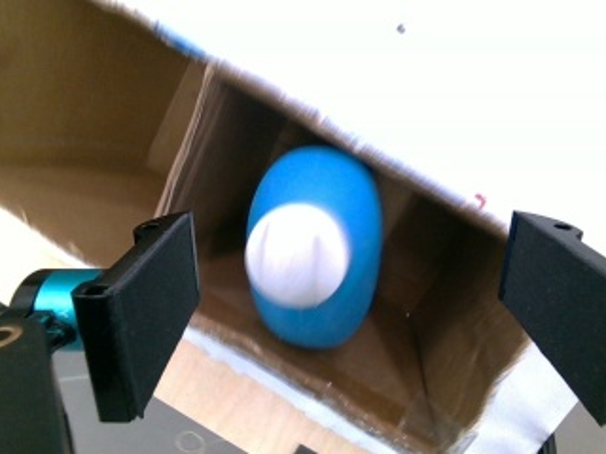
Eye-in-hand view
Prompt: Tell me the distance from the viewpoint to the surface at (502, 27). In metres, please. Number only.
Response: 0.28

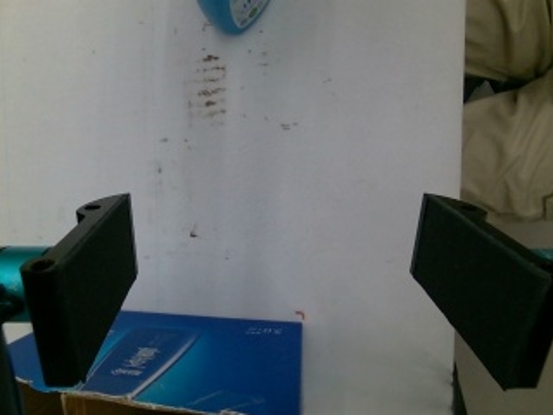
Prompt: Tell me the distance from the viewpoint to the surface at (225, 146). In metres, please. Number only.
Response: 0.38

